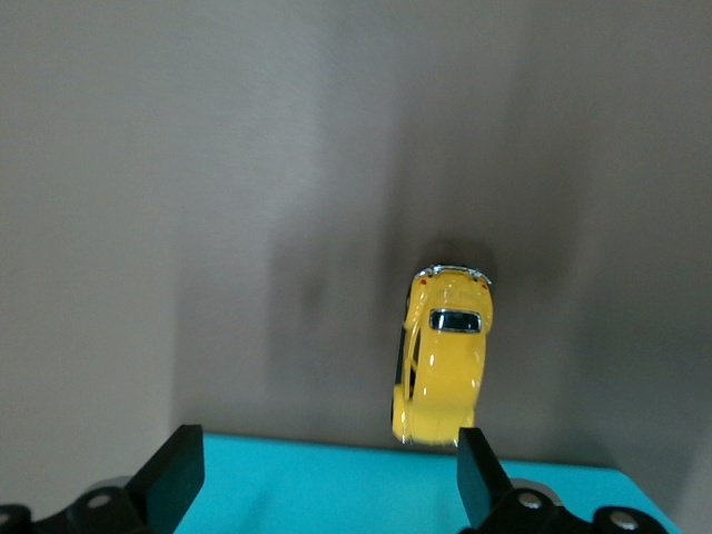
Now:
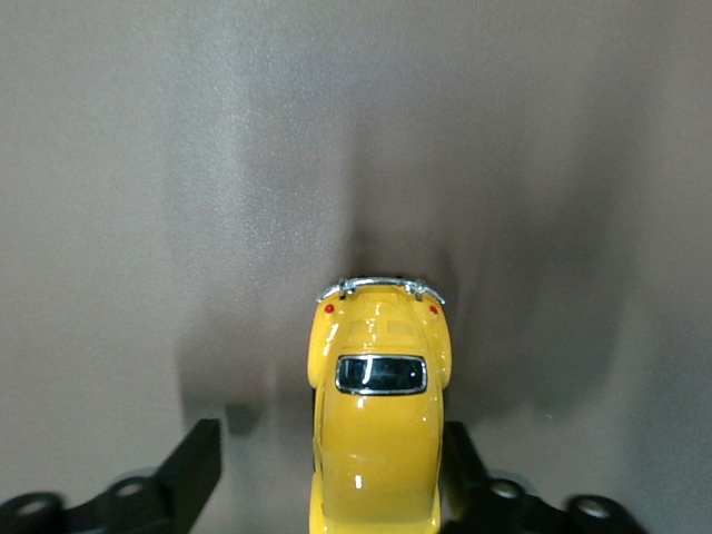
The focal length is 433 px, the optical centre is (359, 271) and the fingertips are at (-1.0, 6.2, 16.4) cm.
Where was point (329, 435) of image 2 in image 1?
[422, 352]
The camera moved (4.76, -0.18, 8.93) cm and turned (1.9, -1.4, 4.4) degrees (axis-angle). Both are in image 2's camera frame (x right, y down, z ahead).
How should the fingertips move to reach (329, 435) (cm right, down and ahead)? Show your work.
Match in image 1: (422, 352)
Lens distortion: small
Without the rotation = (422, 352) rotated by (-1.9, 1.4, -4.4) degrees = (440, 362)
Disparity in x = 440 - 329 = 111 px
Pixels from centre = 440 - 359 = 81 px
Depth = (focal length * move right - pixels from centre * move ahead) / disparity = (433 * 4.76 - 81 * 8.93) / 111 = (2061.08 - 723.33) / 111 = 1337.75 / 111 = 12.1 cm
Right of the camera = (x - centre x) * depth / focal length = (329 - 359) * 12.1 / 433 = -0.8 cm
Down from the camera = (y - centre y) * depth / focal length = (435 - 271) * 12.1 / 433 = 4.6 cm
From the fingertips = (right, down, depth) - fingertips = (-0.8, 4.6, 12.1) - (-1.0, 6.2, 16.4) = (0.2, -1.6, -4.3) cm
Is that point where the fingertips would close? no
